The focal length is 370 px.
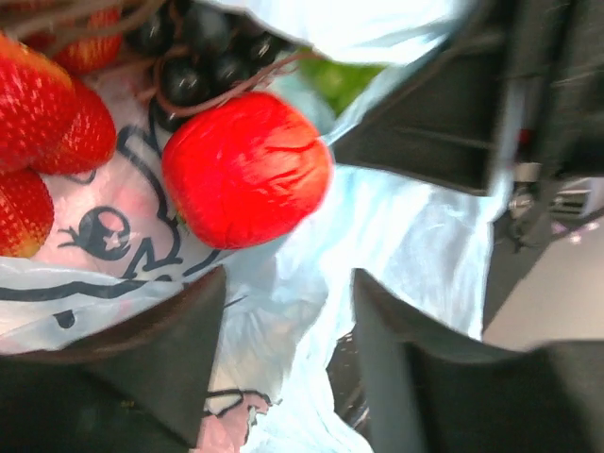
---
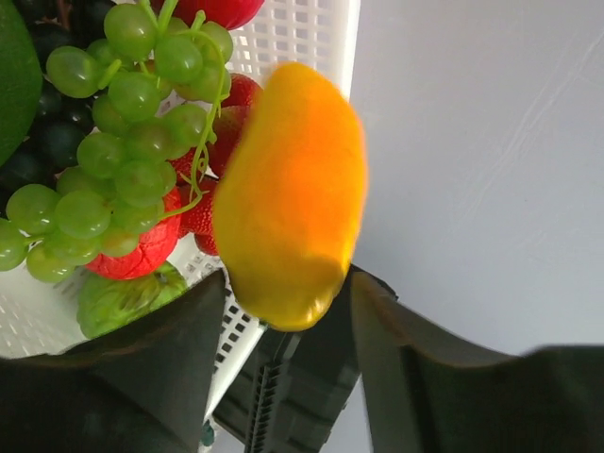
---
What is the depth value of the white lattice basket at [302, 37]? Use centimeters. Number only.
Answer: 24
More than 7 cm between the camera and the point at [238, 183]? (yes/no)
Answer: yes
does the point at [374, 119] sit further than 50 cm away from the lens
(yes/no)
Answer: no
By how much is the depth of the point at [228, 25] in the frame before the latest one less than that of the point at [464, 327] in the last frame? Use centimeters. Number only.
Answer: 59
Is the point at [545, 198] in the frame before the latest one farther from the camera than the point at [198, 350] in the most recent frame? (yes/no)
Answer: yes
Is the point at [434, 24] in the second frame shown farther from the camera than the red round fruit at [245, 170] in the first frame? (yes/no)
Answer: yes
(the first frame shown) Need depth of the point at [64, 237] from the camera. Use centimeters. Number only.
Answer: 15
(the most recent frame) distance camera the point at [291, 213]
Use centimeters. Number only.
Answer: 13
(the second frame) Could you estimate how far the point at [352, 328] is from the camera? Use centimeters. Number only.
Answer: 46
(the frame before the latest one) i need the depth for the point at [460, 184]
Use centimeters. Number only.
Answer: 17
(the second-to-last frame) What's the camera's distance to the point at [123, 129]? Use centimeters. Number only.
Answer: 16
